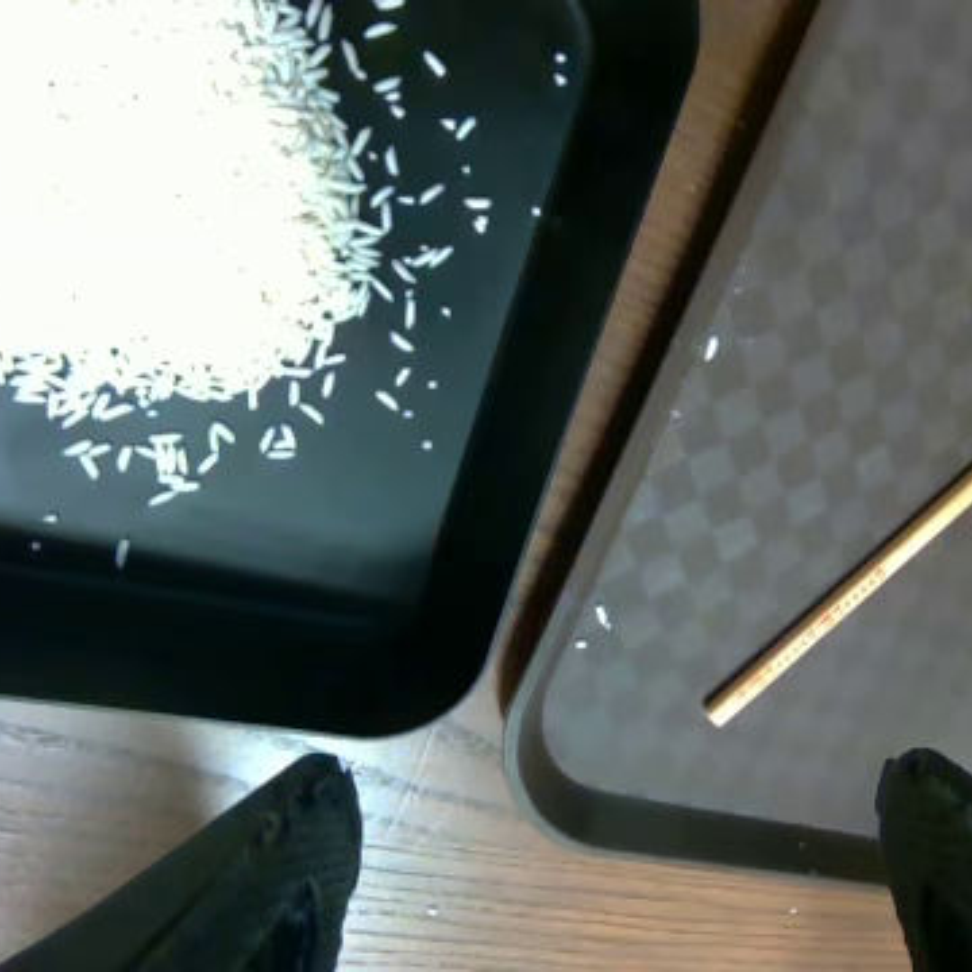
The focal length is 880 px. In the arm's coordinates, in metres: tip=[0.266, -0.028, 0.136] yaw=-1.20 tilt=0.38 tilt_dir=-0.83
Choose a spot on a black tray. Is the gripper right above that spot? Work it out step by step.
Black tray: at (295, 611)
Where the gripper would land: (410, 446)
Error right in the image ≈ -0.033 m
Error up in the image ≈ -0.043 m
Image right, in the arm's axes = (cos(yaw), sin(yaw)) = (cos(-1.20), sin(-1.20)) = (0.362, -0.932)
Image up, in the arm's axes = (-sin(yaw), cos(yaw)) = (0.932, 0.362)
Move = error right × image right + error up × image up = -0.033 × (0.362, -0.932) + (-0.043) × (0.932, 0.362) = (-0.052, 0.015) m
Goal = tip + move = (0.266, -0.028) + (-0.052, 0.015) = (0.214, -0.013) m
Length of the move = √((-0.052)² + 0.015²) = 0.054 m
Lined up (within 0.02 m)? 0.054 ≥ 0.02, so no
